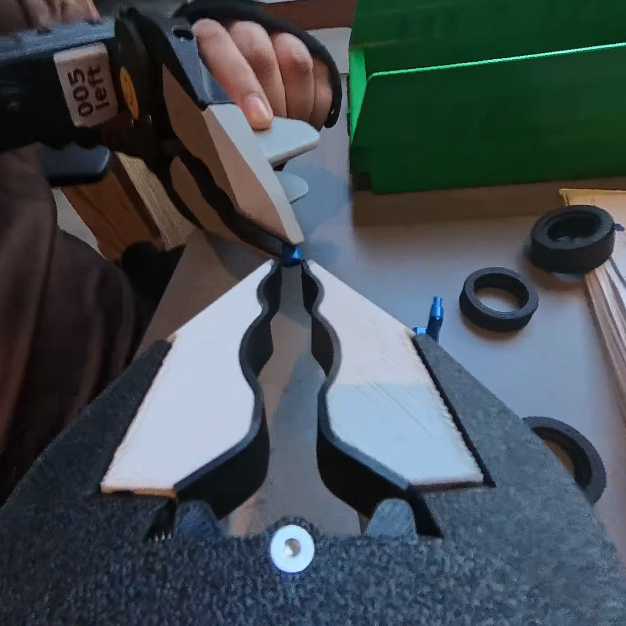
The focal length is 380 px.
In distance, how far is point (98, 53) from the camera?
0.192m

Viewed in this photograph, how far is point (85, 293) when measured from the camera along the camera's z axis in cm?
29.1

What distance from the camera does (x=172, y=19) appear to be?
0.523ft

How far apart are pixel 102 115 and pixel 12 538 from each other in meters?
0.228

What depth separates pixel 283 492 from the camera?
20.0cm

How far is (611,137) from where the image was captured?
28.2 cm

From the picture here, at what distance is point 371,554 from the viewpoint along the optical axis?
5.2cm

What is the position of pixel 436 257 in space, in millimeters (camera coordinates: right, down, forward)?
(90, -41, 284)

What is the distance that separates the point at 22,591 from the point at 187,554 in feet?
0.073

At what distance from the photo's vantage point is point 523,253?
0.278 metres

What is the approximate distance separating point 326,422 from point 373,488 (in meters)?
0.014

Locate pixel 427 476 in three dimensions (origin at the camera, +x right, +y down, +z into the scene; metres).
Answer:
(0.019, 0.028, 0.067)

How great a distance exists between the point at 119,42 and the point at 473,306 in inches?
9.55

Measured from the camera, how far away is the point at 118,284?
331 millimetres

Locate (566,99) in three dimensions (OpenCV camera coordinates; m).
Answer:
(0.167, -0.142, 0.258)

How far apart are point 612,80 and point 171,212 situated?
880mm

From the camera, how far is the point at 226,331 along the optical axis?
97 mm
